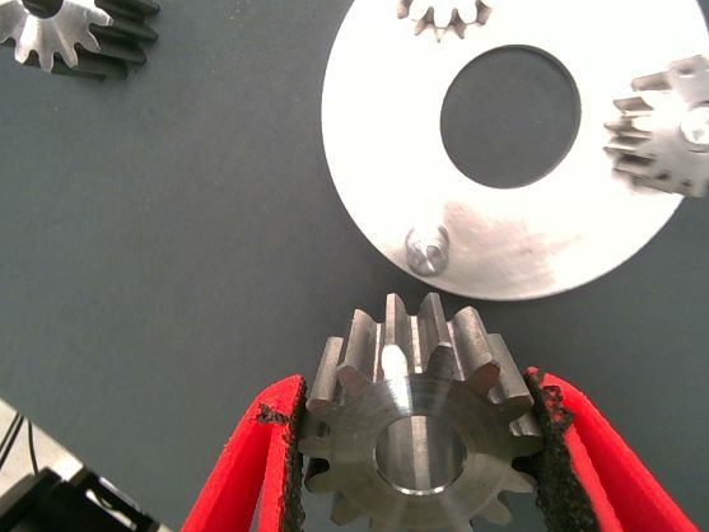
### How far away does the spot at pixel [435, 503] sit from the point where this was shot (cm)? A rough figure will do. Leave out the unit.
9

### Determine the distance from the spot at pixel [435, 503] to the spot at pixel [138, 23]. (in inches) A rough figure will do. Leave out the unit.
7

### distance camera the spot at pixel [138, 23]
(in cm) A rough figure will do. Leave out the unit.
18

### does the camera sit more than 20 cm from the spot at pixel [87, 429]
yes

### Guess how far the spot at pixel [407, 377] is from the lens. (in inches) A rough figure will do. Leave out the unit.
3

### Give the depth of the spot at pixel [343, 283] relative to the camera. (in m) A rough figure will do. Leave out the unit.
0.21

